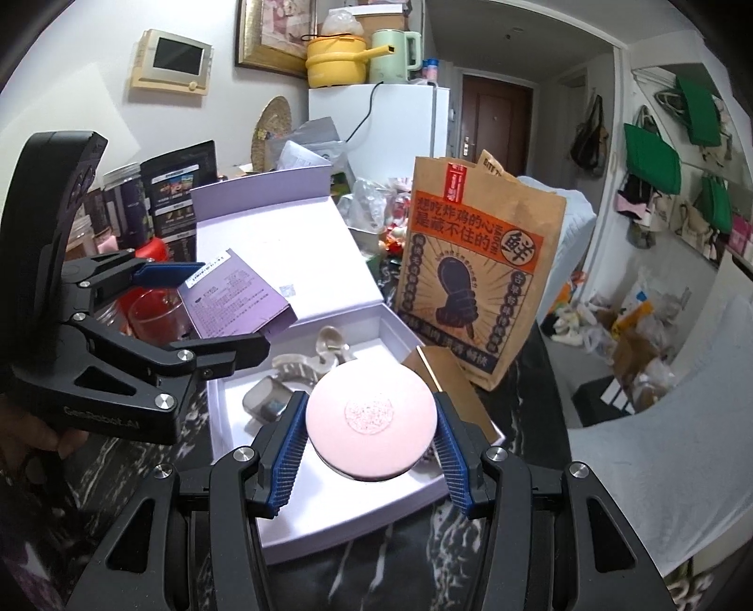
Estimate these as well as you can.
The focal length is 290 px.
* **the round pink compact at 370,419 to the black marbled counter at 377,569 straight line:** 172 millimetres.
* **the round pink compact at 370,419 width estimate:** 48 millimetres.
* **nearer of the round pink compact at 370,419 and the black marbled counter at 377,569:** The round pink compact.
